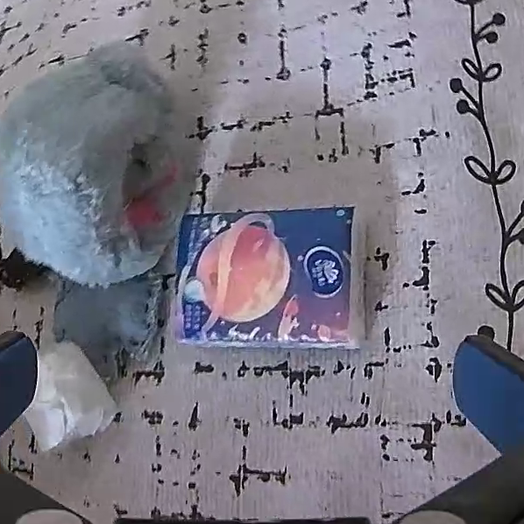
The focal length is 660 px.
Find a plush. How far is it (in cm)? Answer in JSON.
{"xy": [89, 186], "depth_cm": 23.6}
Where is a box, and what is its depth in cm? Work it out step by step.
Location: (279, 277)
Edge pixels: (178, 277), (362, 277)
Size in the image = 362 - 178 = 184 px
True size ≈ 7.0 cm
Depth = focal length × true size / size in the image = 660 × 7.0 / 184 = 25.1 cm
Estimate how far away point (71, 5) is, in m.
0.376
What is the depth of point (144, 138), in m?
0.258
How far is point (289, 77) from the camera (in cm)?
28.2
